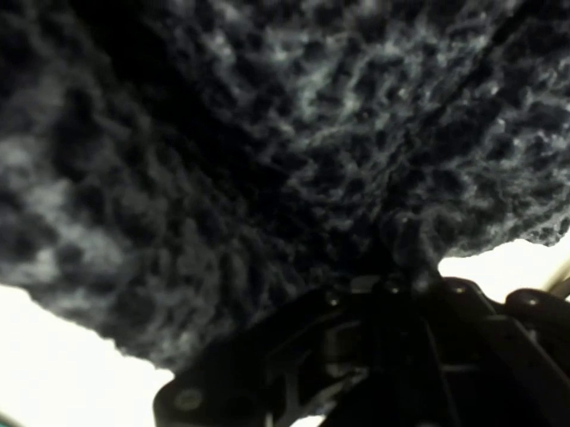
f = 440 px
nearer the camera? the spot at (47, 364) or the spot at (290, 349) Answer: the spot at (290, 349)
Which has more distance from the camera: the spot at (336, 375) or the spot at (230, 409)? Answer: the spot at (336, 375)
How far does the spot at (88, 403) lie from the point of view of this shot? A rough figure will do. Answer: 13 inches
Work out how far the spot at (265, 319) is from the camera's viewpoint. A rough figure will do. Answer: 4 inches
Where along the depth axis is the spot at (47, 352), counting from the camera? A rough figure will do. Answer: 12 inches
